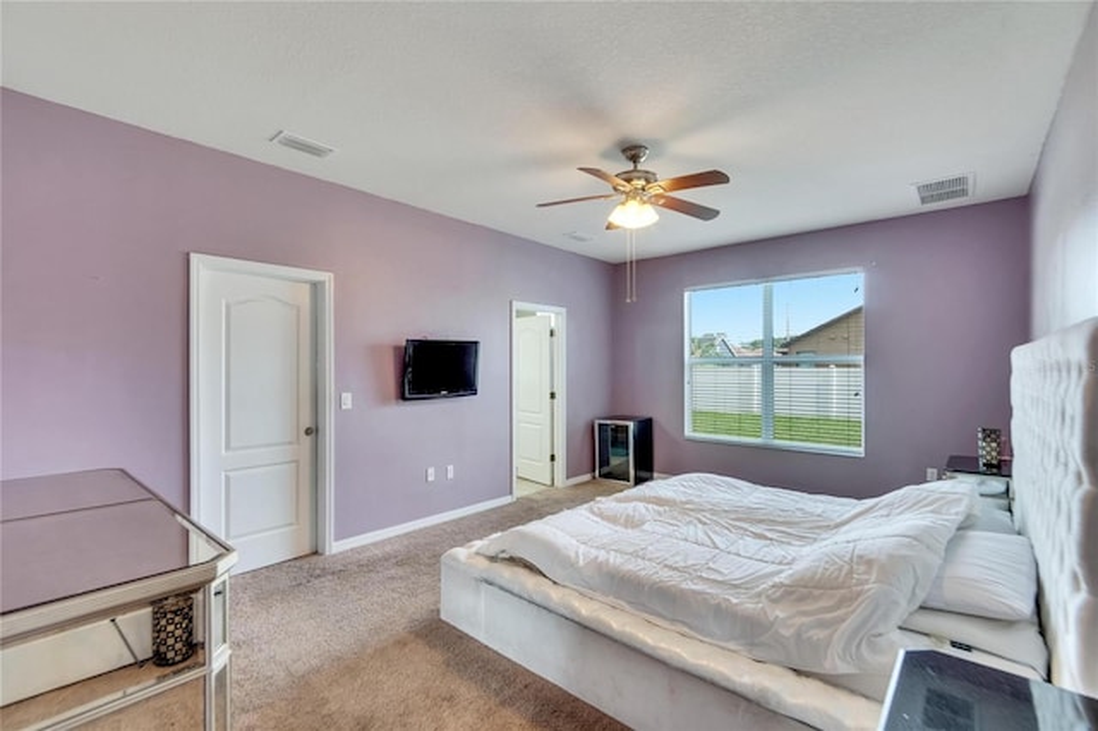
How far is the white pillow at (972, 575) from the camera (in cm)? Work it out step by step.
Opposite edges: (922, 601), (1036, 601)
True size ≈ 36.7 cm
Apparent size = 1036 - 922 = 114 px
Focal length ≈ 490 px
Distance = focal length × true size / apparent size = 490 × 36.7 / 114 = 157.7 cm
